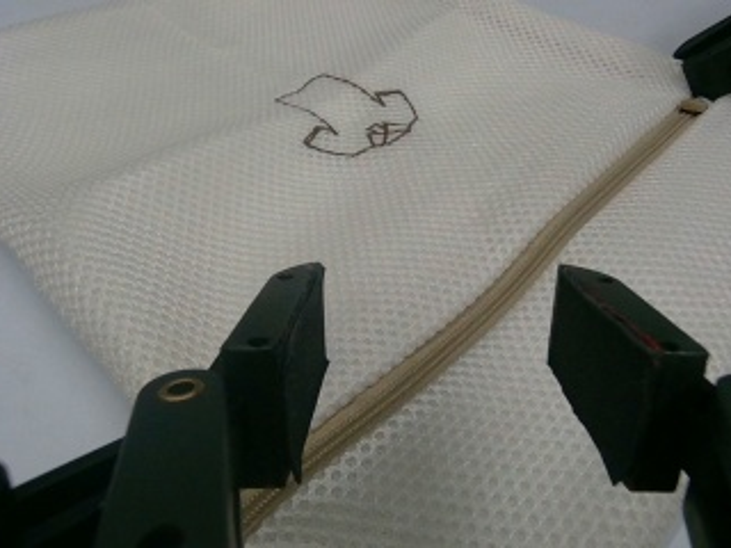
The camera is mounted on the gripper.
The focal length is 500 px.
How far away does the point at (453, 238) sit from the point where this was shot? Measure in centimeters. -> 19.1 centimeters
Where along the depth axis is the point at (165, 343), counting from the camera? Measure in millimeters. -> 167 millimeters
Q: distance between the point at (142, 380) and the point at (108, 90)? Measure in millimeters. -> 177 millimeters
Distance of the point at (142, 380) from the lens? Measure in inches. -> 6.1 inches
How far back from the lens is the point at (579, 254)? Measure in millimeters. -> 188 millimeters
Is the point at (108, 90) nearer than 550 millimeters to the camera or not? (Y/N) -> Y
